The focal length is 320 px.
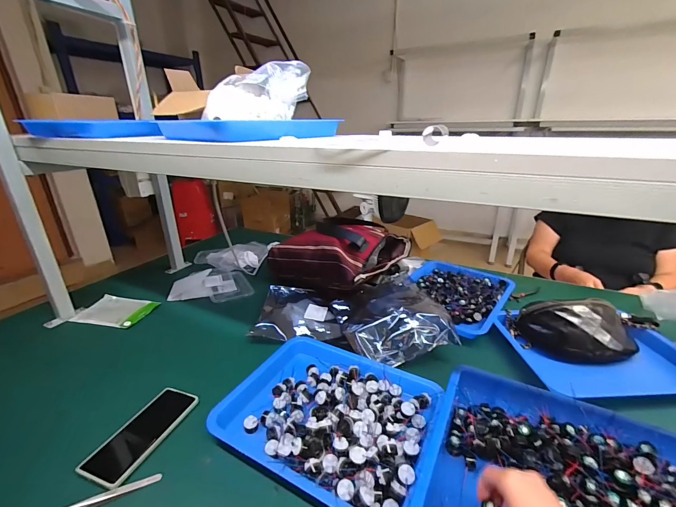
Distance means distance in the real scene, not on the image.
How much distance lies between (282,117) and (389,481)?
21.94 inches

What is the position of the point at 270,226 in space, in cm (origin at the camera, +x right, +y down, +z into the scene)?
(-56.7, -22.3, 267.8)

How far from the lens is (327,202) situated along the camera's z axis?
2.845 meters

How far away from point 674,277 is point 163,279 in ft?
5.561

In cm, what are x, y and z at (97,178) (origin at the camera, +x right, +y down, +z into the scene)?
(-137.0, -43.0, 183.1)

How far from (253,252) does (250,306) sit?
0.831 ft

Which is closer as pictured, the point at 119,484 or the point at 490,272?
the point at 119,484

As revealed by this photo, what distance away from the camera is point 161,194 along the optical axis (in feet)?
2.973

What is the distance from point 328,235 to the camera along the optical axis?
870 millimetres

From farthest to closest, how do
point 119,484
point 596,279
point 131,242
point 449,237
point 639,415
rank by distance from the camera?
point 449,237, point 131,242, point 596,279, point 639,415, point 119,484

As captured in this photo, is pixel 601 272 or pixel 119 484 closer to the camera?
pixel 119 484

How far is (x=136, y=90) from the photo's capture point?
0.837 meters

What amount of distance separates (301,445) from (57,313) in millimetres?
612

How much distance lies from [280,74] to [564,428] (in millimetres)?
688

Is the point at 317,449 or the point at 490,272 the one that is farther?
the point at 490,272

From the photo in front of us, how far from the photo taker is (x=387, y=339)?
0.664 m

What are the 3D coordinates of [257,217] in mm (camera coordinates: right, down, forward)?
(-666, -295, 2655)

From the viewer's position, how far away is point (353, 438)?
1.522 ft

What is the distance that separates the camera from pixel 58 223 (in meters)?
1.624

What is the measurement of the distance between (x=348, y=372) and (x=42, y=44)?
251.5cm

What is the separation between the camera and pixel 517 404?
1.651ft

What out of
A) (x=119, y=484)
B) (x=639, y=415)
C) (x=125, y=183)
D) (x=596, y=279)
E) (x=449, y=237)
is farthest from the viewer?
(x=449, y=237)

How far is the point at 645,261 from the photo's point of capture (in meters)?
1.139
